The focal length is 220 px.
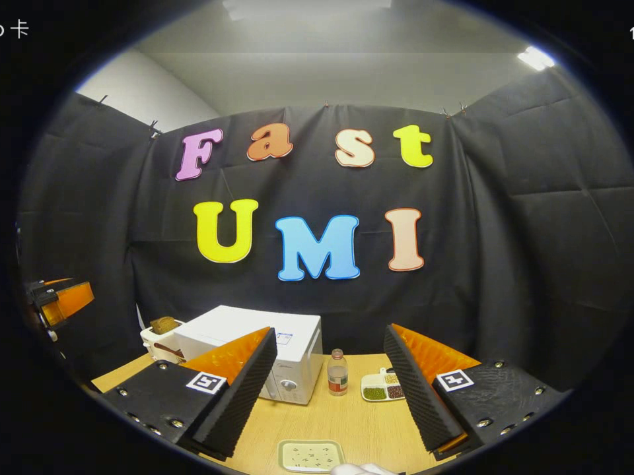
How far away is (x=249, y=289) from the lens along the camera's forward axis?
3.156ft

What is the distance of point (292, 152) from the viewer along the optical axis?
0.956 metres

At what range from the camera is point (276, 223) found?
951 millimetres

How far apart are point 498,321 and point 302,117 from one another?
4.689ft

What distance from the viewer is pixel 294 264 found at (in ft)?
3.066

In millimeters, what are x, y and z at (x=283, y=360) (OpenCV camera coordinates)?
(-84, 329, 422)

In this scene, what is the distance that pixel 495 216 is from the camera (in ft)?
2.150

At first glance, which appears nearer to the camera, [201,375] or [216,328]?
[201,375]

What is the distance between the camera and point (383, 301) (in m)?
0.886

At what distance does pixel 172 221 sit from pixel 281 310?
0.778m

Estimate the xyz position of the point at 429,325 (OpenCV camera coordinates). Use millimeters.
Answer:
(539, 484, 843)

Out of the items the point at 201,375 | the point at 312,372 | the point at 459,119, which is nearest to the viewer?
the point at 201,375

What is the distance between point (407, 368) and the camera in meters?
0.089

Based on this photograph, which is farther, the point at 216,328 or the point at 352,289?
the point at 352,289

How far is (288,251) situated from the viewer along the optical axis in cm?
93.2

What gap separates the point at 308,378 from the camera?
1.546 feet

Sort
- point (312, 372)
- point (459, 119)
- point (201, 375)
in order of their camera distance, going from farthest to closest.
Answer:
point (459, 119) → point (312, 372) → point (201, 375)

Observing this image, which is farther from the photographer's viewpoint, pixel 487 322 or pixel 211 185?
pixel 211 185

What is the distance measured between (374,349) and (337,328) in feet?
0.809

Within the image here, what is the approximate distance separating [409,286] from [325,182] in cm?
66.0

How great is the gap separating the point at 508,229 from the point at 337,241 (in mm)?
747

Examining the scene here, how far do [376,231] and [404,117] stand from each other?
2.482 ft

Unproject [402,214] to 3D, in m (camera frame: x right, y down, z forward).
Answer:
(0.383, -0.118, 0.898)
